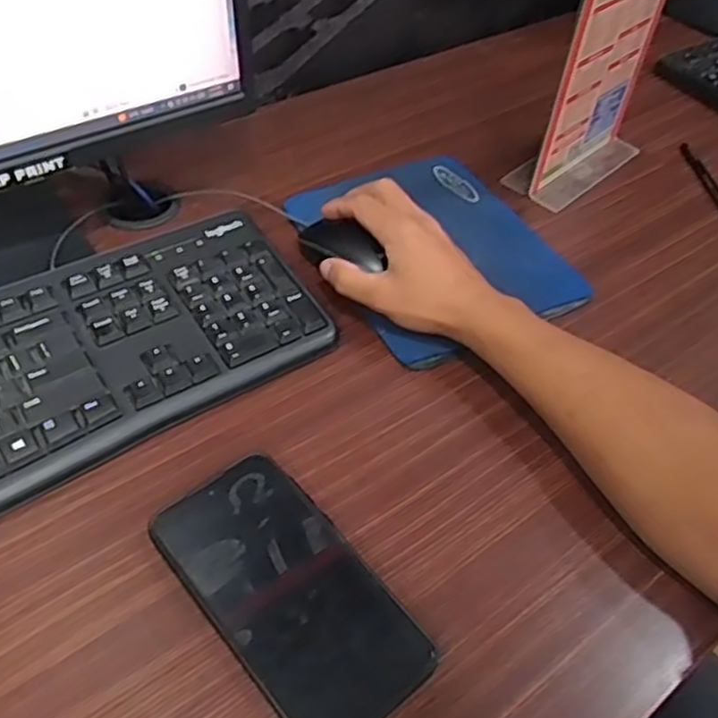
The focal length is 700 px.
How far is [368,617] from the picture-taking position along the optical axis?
363 millimetres

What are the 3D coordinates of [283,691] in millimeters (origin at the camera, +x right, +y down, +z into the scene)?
(-36, 163, 343)

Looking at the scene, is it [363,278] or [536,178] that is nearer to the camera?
[363,278]

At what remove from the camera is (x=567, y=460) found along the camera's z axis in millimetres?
442

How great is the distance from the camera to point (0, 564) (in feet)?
1.282

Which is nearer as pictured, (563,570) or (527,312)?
(563,570)

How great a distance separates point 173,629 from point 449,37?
0.744 metres

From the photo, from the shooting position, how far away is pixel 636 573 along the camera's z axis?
1.306 ft

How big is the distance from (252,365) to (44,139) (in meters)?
0.204

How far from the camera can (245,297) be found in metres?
0.500

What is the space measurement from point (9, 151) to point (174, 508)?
0.261 meters

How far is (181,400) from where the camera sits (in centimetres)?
45.4

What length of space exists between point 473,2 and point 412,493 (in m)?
0.666

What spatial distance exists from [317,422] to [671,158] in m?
0.473

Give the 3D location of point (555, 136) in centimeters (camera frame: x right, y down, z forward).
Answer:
(16.9, -19.1, 60.1)

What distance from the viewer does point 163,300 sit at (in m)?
0.491

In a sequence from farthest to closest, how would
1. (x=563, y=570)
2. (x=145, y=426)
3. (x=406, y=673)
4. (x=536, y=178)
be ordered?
(x=536, y=178) → (x=145, y=426) → (x=563, y=570) → (x=406, y=673)

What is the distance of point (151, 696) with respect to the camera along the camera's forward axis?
34.8cm

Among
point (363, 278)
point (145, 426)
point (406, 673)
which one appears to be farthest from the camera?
point (363, 278)

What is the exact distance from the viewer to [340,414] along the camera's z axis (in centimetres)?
46.9

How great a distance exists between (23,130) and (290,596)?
1.122 ft

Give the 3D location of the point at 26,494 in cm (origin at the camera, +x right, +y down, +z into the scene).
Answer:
(-19.1, 7.8, 41.7)

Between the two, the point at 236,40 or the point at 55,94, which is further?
the point at 236,40
